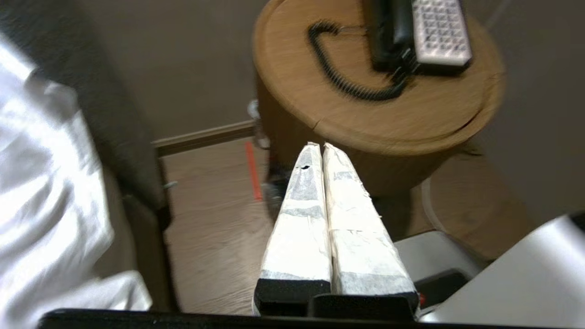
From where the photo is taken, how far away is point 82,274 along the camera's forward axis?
33.2 centimetres

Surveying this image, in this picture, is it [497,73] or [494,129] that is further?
[494,129]

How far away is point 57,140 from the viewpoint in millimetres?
345

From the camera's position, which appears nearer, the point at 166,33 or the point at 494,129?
the point at 166,33

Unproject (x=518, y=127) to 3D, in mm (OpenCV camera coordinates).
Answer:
(740, -141, 976)

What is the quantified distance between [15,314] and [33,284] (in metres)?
0.030

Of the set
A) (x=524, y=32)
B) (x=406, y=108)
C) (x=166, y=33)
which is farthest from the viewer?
(x=524, y=32)

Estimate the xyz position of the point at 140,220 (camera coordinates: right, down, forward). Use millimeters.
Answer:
(-377, 125, 716)

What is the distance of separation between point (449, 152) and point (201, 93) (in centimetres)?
68.1

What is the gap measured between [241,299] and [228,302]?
0.036 metres

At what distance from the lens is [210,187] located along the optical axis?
0.970 meters

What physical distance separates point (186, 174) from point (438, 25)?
32.58 inches

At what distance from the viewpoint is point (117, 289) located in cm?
35.2

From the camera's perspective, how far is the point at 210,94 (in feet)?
2.827

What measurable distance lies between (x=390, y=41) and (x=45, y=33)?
45.9 cm

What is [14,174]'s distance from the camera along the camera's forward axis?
1.061 ft

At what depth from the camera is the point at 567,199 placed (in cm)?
90.8

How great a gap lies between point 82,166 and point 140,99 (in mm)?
480

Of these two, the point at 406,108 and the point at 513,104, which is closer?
the point at 406,108

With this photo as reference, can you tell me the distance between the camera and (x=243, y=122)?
3.402 ft

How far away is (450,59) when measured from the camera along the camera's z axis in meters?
0.418

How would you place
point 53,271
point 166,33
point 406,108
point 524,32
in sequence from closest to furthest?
point 53,271
point 406,108
point 166,33
point 524,32

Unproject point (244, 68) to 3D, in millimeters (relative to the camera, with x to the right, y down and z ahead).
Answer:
(-141, -280, 813)
